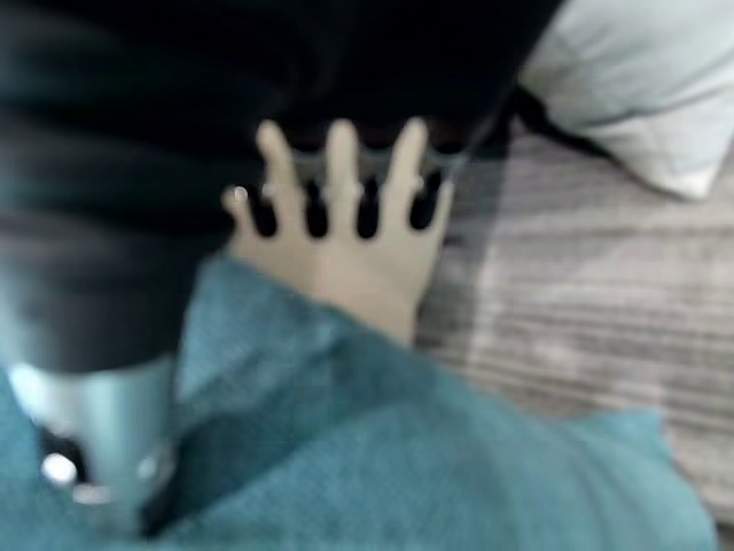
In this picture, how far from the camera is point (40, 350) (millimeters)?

The z-distance from the camera to point (40, 350) is 50 mm.

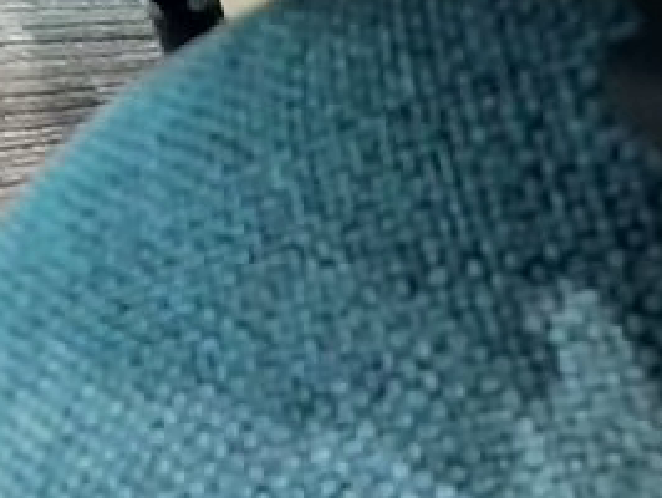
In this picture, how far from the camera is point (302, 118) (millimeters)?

The z-distance from the camera to point (302, 118) is 82 mm.

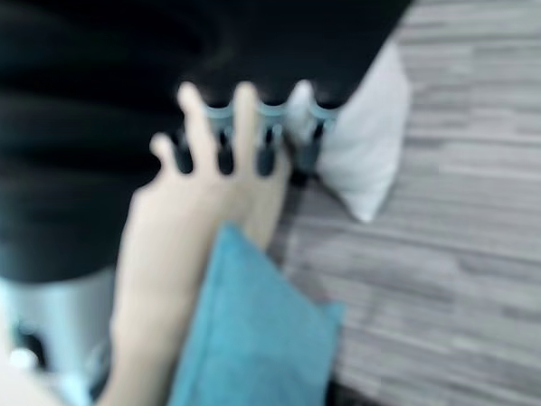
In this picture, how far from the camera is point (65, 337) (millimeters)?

The z-distance from the camera to point (65, 337) is 90 mm.

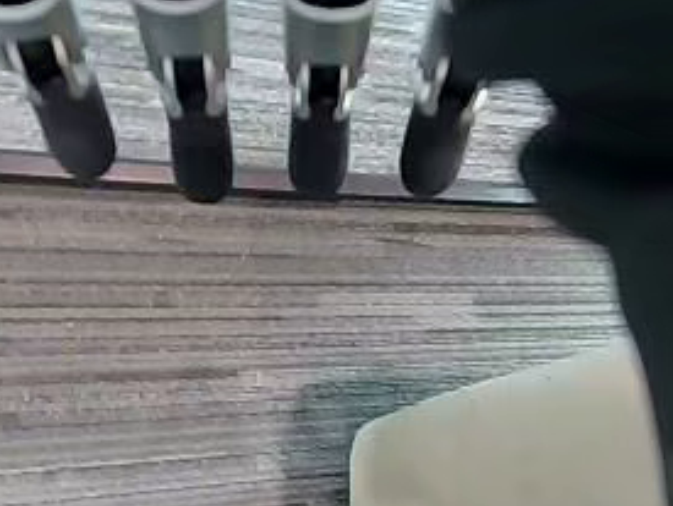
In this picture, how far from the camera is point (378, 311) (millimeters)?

The z-distance from the camera to point (378, 311) is 729 mm.

